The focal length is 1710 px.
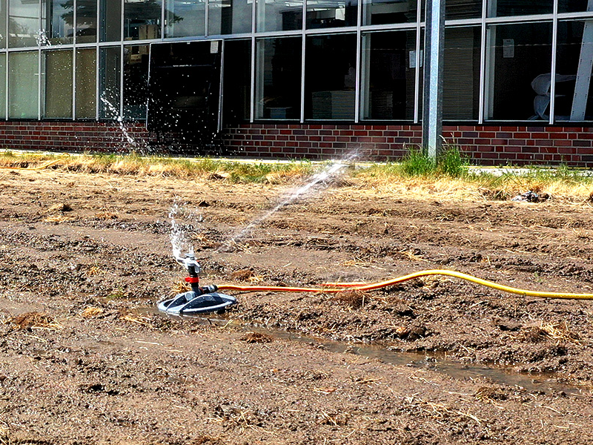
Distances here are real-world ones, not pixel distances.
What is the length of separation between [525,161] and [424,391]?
62.8ft

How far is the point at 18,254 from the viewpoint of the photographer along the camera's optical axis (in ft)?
42.7

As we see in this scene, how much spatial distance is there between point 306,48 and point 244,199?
11943 mm

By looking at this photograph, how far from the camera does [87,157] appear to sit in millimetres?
27875

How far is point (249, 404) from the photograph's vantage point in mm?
6775

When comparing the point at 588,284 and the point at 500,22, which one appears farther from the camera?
the point at 500,22

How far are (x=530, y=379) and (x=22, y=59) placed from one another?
102 feet

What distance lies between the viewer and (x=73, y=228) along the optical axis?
585 inches

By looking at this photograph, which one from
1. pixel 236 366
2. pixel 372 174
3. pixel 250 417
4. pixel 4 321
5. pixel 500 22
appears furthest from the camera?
pixel 500 22

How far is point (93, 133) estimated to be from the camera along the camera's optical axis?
3519cm

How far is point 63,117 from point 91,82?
123 centimetres

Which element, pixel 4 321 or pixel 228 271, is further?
pixel 228 271

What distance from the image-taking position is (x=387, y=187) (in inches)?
775

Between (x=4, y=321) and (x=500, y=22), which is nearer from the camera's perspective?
(x=4, y=321)

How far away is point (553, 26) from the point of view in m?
25.2

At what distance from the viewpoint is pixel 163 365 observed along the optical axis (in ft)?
25.6

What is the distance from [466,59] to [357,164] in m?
2.69

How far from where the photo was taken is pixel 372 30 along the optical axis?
28.5 m

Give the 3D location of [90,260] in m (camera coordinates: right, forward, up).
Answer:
(-1.52, 12.54, -0.28)

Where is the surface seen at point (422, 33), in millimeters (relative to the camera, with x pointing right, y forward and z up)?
(2030, 27575, 3060)

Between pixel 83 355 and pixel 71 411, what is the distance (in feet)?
5.02

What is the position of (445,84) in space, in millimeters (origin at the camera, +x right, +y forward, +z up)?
(2386, 27270, 2209)

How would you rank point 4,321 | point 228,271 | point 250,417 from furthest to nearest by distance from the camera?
point 228,271 → point 4,321 → point 250,417
